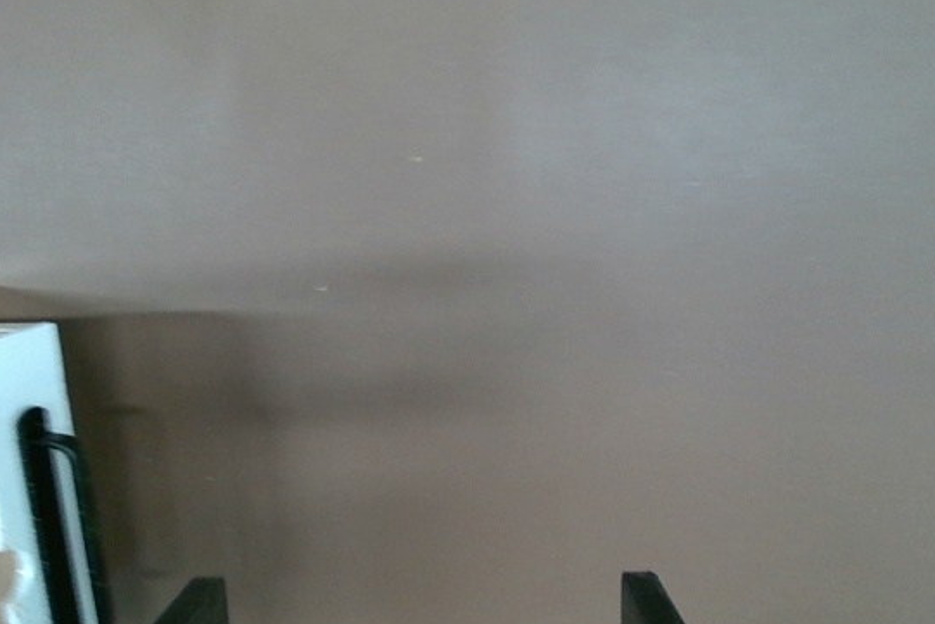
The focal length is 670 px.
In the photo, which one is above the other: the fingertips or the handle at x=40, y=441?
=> In the photo, the handle at x=40, y=441 is above the fingertips.
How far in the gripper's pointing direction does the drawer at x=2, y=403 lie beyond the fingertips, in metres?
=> 0.298 metres along the approach axis.
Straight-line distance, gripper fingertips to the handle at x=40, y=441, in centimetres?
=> About 41.9 centimetres from the handle at x=40, y=441.
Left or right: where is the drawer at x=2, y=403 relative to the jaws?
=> Looks like left.
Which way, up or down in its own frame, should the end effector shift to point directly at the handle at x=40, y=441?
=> You'd move down.
